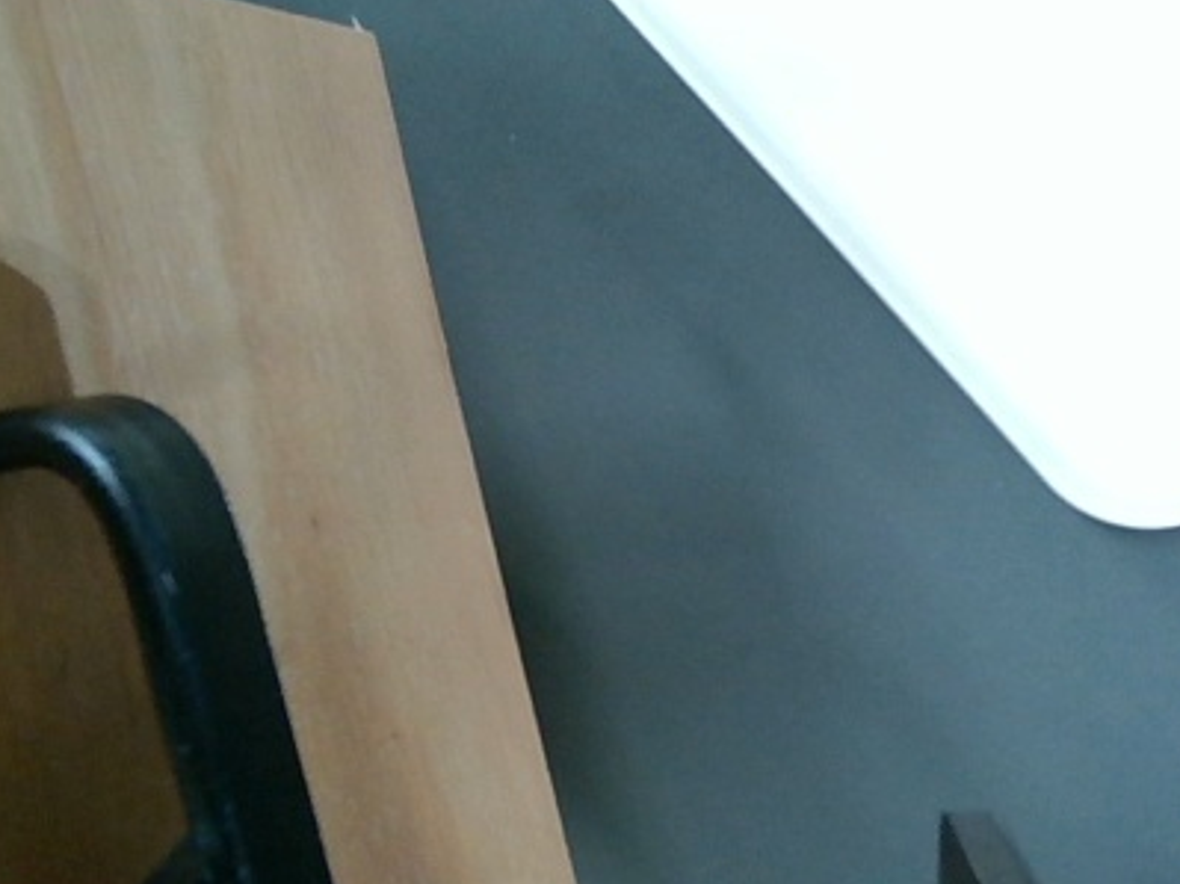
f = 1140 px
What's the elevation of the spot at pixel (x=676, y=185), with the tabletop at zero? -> approximately 0.0 cm
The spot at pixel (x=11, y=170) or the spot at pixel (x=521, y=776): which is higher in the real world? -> the spot at pixel (x=11, y=170)
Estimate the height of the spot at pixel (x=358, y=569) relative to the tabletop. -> approximately 20.6 cm
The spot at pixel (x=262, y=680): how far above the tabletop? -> approximately 27.4 cm
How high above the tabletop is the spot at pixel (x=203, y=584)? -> approximately 27.7 cm
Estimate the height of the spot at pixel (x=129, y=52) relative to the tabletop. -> approximately 22.5 cm
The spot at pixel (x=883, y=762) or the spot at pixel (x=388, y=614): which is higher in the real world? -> the spot at pixel (x=388, y=614)
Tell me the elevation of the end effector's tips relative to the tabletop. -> approximately 23.5 cm
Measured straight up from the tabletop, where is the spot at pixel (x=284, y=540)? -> approximately 22.1 cm
